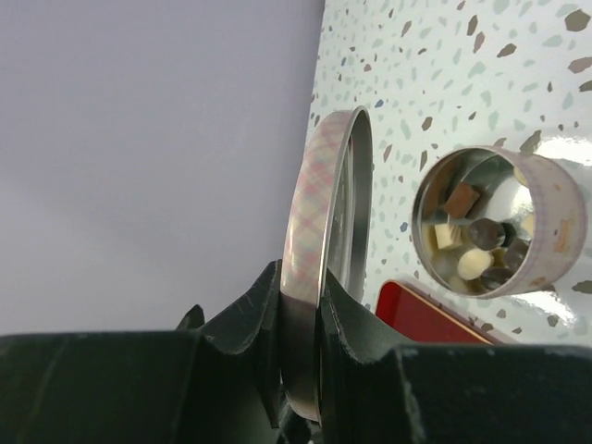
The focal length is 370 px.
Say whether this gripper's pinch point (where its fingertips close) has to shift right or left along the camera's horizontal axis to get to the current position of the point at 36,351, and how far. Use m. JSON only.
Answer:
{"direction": "left", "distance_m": 0.023}

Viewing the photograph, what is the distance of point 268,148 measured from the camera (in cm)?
78.2

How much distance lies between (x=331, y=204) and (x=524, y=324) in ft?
1.032

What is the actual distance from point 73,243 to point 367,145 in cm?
68.0

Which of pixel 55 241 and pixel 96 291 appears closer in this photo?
pixel 55 241

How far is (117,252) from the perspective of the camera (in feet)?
2.349

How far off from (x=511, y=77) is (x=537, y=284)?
0.658 feet

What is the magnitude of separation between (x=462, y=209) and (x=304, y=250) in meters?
0.314

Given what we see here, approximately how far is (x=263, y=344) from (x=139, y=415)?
0.043m

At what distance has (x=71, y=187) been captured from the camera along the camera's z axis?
650 mm

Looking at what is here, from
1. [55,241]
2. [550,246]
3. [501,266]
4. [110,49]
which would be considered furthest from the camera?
[55,241]

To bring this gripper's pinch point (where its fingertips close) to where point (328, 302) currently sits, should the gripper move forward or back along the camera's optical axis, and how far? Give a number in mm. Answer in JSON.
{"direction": "back", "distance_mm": 50}

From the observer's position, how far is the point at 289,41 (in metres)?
0.735

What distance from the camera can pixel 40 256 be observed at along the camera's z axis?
0.661m

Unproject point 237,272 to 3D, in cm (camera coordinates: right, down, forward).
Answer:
(-15.2, 10.3, 83.6)

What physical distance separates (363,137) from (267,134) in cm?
61.7

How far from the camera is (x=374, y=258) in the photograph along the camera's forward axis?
1.783 ft

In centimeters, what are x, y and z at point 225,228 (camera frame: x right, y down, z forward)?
(-17.0, 0.3, 79.4)

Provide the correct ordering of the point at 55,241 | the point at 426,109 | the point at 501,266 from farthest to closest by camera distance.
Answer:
the point at 55,241 > the point at 426,109 > the point at 501,266

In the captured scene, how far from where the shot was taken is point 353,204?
0.213 metres

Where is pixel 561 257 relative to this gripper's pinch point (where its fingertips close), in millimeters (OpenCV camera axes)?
(207, 6, 137)

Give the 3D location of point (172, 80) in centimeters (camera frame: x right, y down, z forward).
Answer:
(-24.2, -27.2, 66.9)

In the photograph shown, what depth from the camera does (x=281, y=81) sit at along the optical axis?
753mm

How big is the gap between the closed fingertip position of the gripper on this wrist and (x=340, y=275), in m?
0.062

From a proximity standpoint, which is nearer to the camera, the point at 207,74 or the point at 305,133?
the point at 207,74

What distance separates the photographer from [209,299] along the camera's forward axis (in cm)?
82.6

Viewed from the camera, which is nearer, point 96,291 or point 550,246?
point 550,246
